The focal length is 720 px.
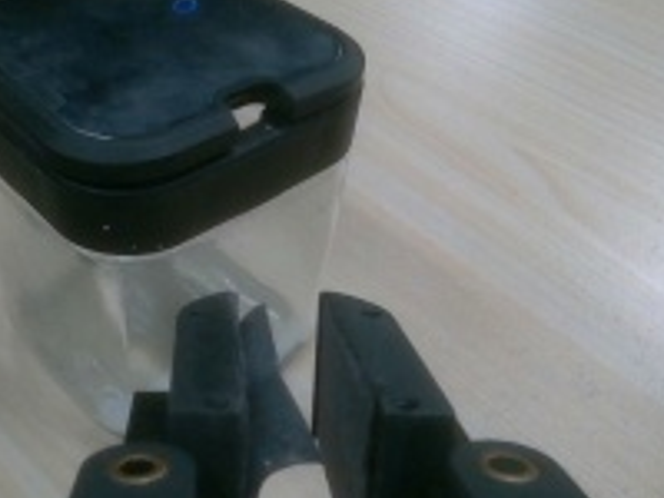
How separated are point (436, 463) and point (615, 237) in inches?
8.47

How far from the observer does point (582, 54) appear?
1.202ft

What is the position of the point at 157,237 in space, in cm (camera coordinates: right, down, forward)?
(-3.2, -0.2, 12.9)

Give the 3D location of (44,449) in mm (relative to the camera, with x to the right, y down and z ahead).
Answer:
(-73, 51, 173)

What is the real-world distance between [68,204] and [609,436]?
15.7 centimetres

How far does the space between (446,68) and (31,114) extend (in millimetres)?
246

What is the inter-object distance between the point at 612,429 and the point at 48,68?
0.17 m

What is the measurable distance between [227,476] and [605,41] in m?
0.36

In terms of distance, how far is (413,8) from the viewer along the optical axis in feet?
1.25

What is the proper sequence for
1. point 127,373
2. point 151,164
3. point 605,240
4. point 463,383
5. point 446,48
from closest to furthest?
point 151,164 → point 127,373 → point 463,383 → point 605,240 → point 446,48

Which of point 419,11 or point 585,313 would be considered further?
point 419,11

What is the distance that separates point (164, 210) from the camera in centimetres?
12.6

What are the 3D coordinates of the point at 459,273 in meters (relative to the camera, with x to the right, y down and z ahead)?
(0.040, 0.008, 0.243)

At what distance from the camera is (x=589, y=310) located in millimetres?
240

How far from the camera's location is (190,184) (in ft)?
0.41

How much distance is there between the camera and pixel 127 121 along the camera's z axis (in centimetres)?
12.4

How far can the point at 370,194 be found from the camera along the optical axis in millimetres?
267

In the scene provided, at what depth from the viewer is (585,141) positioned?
0.31m

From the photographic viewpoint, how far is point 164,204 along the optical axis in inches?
4.92

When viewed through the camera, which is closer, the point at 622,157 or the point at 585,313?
the point at 585,313

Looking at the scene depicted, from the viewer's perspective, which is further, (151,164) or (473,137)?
(473,137)

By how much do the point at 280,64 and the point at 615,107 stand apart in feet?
0.75

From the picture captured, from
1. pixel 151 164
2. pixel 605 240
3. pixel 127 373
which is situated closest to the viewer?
pixel 151 164
